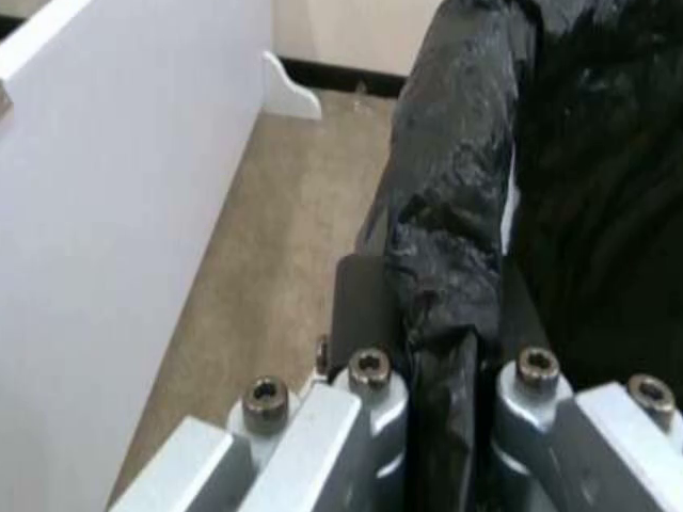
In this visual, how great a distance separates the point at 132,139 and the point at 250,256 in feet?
1.085

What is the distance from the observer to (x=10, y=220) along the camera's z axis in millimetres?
433

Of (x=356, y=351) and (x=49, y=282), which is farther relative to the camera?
(x=49, y=282)

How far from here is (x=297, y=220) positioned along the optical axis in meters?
0.991

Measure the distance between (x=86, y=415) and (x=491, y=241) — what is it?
56.8cm

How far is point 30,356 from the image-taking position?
0.475m

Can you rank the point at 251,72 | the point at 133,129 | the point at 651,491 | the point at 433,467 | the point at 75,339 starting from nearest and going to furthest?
1. the point at 651,491
2. the point at 433,467
3. the point at 75,339
4. the point at 133,129
5. the point at 251,72

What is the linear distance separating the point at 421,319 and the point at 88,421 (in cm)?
56.6

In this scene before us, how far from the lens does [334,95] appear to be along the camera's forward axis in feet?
4.149

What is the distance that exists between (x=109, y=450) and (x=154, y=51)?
14.23 inches

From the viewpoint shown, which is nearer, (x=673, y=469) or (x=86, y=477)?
(x=673, y=469)

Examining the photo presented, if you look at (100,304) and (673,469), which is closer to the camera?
(673,469)

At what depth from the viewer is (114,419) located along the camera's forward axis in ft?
2.085

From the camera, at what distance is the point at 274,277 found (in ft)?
2.949

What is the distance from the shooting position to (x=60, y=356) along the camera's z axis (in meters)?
0.518

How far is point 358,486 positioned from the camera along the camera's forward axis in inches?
3.44

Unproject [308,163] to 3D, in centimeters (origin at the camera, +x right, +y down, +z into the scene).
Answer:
(-6.5, -14.5, 110.1)

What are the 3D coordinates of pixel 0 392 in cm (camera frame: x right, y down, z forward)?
(-27.6, 8.3, 44.1)

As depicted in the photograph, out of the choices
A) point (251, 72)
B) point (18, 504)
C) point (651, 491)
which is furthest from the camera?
point (251, 72)

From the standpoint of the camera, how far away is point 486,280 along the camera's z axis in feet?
0.358

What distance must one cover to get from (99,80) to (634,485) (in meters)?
0.574

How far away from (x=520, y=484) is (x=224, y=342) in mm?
744

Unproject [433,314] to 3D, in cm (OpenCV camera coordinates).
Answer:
(1.8, 0.9, 10.3)
